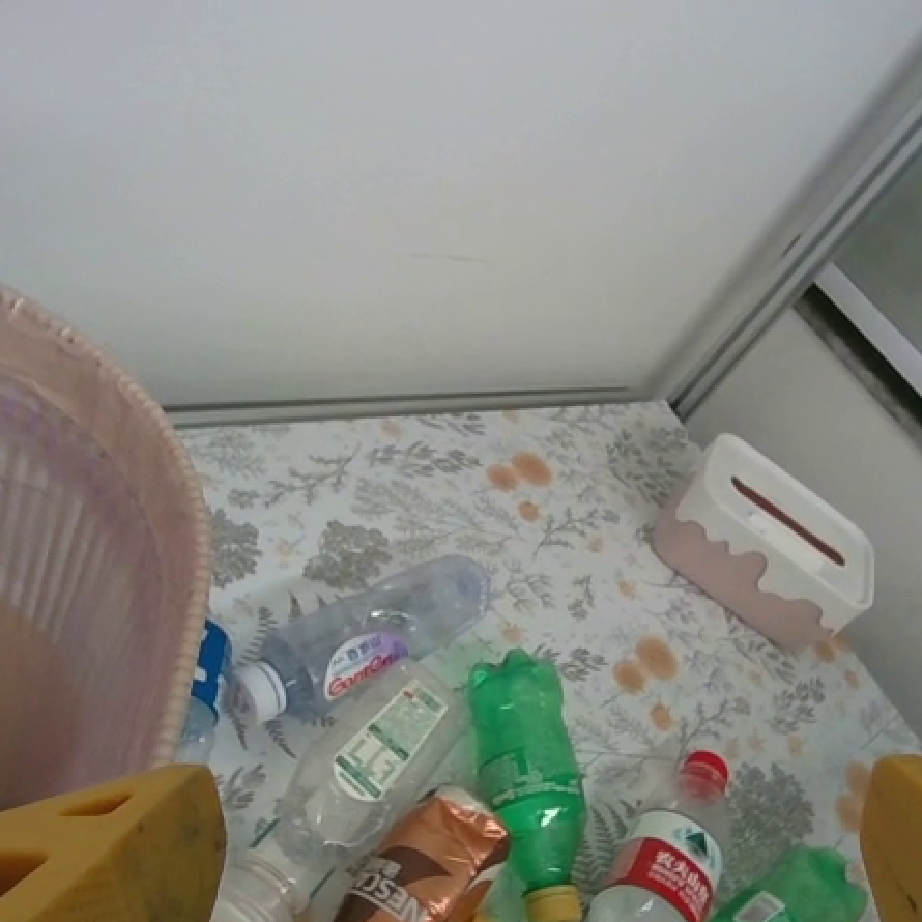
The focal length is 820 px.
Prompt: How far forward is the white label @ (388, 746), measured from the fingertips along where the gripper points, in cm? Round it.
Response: 26 cm

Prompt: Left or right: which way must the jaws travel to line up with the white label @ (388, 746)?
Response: left

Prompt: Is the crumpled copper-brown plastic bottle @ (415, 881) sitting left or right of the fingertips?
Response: left

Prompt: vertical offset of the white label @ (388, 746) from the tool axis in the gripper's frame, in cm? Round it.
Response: down 23 cm

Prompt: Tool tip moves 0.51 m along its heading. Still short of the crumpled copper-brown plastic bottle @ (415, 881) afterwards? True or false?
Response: false

